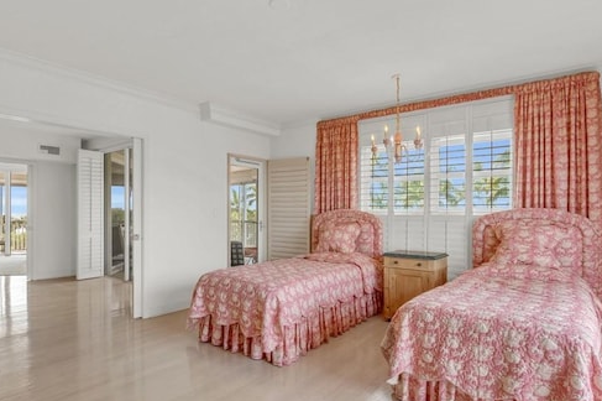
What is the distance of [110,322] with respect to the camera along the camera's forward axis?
418 cm

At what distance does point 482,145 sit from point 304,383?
3.27 meters

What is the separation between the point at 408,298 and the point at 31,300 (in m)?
5.26

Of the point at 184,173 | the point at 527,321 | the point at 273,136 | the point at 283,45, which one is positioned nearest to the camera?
the point at 527,321

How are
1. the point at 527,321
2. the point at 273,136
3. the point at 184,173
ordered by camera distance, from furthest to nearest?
the point at 273,136 > the point at 184,173 > the point at 527,321

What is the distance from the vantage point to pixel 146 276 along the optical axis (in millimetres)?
4401

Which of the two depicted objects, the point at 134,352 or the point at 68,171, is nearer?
the point at 134,352

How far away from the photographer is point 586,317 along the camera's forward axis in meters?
2.16

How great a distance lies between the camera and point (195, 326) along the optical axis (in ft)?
13.1

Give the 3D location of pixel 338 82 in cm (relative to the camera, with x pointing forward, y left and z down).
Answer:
(407, -42, -131)

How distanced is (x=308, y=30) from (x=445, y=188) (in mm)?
2575

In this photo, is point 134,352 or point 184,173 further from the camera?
point 184,173

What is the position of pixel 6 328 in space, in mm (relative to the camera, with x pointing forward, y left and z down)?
(3960, 3229, 1410)

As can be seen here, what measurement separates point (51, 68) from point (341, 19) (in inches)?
112

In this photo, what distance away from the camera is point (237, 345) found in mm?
3309

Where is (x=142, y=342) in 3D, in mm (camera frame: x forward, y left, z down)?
(3550, 1566, 1406)

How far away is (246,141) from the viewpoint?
19.1 ft

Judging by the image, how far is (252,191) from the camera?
243 inches

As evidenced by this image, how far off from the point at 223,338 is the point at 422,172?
3074mm

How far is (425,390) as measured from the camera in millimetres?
2295

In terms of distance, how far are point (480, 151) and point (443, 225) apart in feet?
3.16

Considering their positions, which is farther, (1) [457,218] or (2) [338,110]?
(2) [338,110]

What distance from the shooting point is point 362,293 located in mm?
4182
